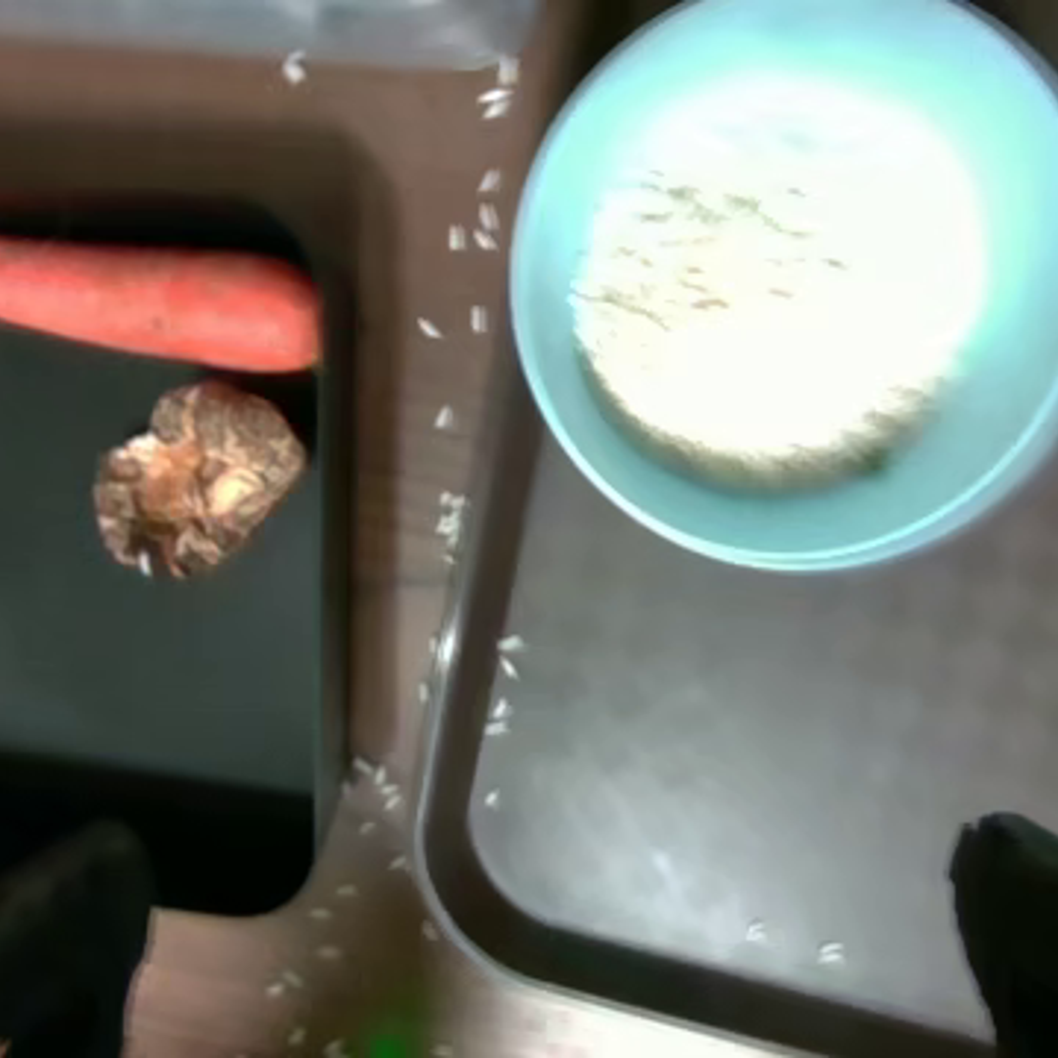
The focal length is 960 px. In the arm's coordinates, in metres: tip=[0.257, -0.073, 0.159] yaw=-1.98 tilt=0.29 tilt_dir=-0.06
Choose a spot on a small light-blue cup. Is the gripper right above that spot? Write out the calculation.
Small light-blue cup: pixel (921, 54)
Spot straight below the gripper: (615, 543)
Error right in the image: about 0.063 m
Error up in the image: about 0.112 m
Image right, in the arm's axes = (cos(yaw), sin(yaw)) = (cos(-1.98), sin(-1.98)) = (-0.398, -0.917)
Image up, in the arm's axes = (-sin(yaw), cos(yaw)) = (0.917, -0.398)
Move = error right * image right + error up * image up = 0.063 * (-0.398, -0.917) + 0.112 * (0.917, -0.398) = (0.078, -0.102) m
Target = tip + move = (0.257, -0.073) + (0.078, -0.102) = (0.335, -0.175) m
Distance to move = sqrt(0.078^2 + (-0.102)^2) = 0.128 m
Lined up (within 0.02 m)? 0.128 >= 0.02, so no
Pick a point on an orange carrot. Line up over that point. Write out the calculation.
Orange carrot: pixel (198, 307)
Spot straight below the gripper: (615, 543)
Error right in the image: about -0.103 m
Error up in the image: about 0.061 m
Image right, in the arm's axes = (cos(yaw), sin(yaw)) = (cos(-1.98), sin(-1.98)) = (-0.398, -0.917)
Image up, in the arm's axes = (-sin(yaw), cos(yaw)) = (0.917, -0.398)
Move = error right * image right + error up * image up = -0.103 * (-0.398, -0.917) + 0.061 * (0.917, -0.398) = (0.097, 0.070) m
Target = tip + move = (0.257, -0.073) + (0.097, 0.070) = (0.354, -0.003) m
Distance to move = sqrt(0.097^2 + 0.070^2) = 0.120 m
Lined up to begin with (within 0.02 m)? 0.120 >= 0.02, so no
